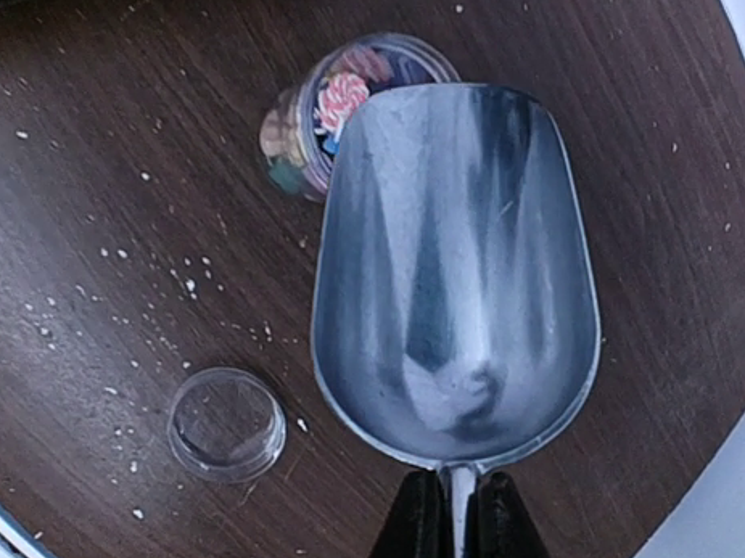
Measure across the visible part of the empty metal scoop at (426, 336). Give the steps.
Physical span ≈ 5.6 cm
Edge pixels: (312, 336), (599, 336)
Apparent span = 599 − 312 = 287 px
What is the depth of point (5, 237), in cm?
21.4
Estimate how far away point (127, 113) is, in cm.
24.4
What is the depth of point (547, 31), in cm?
36.9
